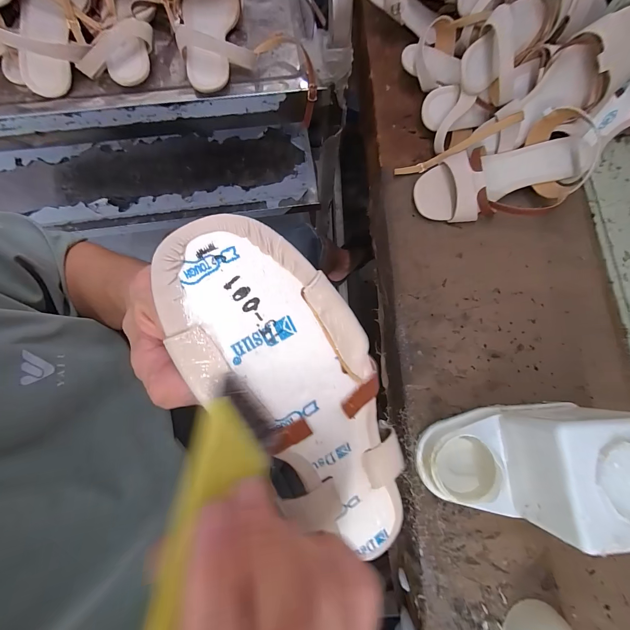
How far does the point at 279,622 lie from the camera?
0.292 ft

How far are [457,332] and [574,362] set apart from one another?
15.3 centimetres

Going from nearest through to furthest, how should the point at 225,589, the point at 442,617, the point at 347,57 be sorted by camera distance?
1. the point at 225,589
2. the point at 442,617
3. the point at 347,57

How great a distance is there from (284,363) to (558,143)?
0.50 meters

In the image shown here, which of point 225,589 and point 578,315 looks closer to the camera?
point 225,589

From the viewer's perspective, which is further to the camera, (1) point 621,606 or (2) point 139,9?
(2) point 139,9

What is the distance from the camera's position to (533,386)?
37.8cm

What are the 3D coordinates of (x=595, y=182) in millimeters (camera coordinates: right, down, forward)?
(410, -193, 440)

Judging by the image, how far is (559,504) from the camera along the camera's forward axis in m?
0.26

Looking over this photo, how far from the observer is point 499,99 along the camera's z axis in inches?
17.20

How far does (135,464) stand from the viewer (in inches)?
10.63

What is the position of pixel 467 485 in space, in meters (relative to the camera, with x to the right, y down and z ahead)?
(0.166, 0.185, 0.327)

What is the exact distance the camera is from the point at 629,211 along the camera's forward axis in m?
0.43

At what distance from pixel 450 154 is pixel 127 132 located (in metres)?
0.47

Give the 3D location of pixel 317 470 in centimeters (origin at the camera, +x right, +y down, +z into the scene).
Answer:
(0.1, 8.8, 17.1)

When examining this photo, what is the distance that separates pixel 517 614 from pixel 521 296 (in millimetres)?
356

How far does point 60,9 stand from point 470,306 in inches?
26.70

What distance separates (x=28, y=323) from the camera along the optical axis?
22.2 cm

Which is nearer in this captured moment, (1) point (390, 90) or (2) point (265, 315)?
(2) point (265, 315)

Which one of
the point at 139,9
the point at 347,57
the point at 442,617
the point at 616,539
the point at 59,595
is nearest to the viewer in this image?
the point at 59,595

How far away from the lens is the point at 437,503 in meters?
0.34

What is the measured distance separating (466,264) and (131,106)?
50.3cm

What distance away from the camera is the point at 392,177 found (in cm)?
43.3
